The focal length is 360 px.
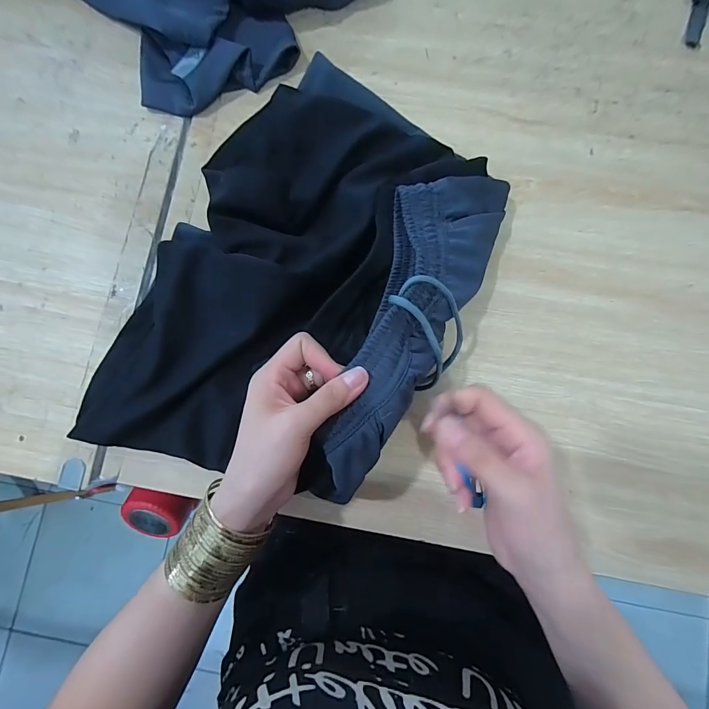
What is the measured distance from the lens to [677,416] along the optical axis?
1.085 feet

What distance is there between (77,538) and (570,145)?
154.2cm

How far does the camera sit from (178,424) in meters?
0.324

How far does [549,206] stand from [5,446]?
588 mm

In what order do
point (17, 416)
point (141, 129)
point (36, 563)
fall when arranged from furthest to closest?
point (36, 563)
point (141, 129)
point (17, 416)

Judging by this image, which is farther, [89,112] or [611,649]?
[89,112]

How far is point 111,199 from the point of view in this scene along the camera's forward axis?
0.370 m

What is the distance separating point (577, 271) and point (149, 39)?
50.8cm

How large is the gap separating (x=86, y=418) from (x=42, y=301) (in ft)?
0.462

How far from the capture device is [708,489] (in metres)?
0.320

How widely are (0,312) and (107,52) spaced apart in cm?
30.9

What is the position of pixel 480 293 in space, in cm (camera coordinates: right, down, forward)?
(12.6, -6.1, 35.5)

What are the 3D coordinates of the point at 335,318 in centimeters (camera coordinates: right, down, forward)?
(-1.6, -3.0, 30.2)

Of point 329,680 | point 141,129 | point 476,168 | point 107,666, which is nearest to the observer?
point 329,680

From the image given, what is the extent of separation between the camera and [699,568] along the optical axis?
312mm

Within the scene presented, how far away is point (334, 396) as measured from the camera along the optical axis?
229 millimetres

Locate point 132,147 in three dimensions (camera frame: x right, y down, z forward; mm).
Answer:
(-237, -221, 379)

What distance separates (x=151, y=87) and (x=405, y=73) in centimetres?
27.2

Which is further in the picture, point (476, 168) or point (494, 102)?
point (494, 102)

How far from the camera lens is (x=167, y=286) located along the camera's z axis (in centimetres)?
33.2

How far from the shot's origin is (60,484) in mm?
337

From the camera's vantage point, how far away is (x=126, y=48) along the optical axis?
0.395 m

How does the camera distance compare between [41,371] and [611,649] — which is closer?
[611,649]
